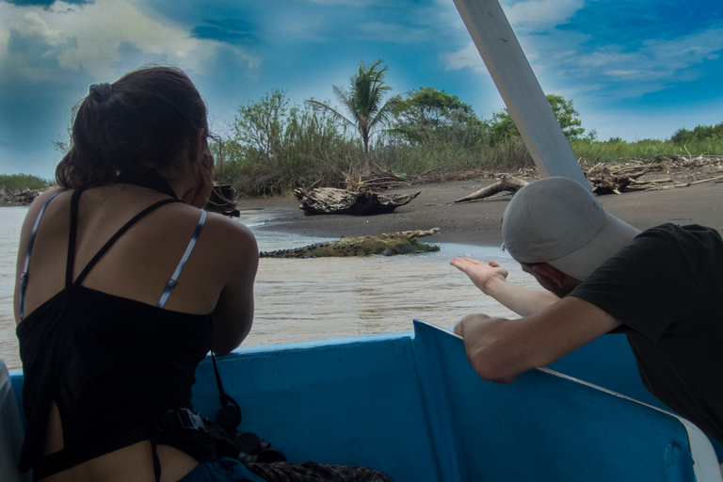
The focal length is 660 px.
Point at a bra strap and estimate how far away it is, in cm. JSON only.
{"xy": [28, 257], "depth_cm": 120.6}
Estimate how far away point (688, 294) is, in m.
1.137
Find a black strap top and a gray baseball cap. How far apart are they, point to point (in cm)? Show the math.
Black strap top: at (104, 365), depth ≈ 108.3 cm
Gray baseball cap: at (562, 227), depth ≈ 131.8 cm
Offset across the image ≈ 85.6 cm
Depth offset = 131.8 - 108.3 = 23.5 cm
Distance = √(offset across the image² + depth offset²) = √(85.6² + 23.5²) = 88.8 cm
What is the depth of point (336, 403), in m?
1.654
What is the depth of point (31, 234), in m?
1.214
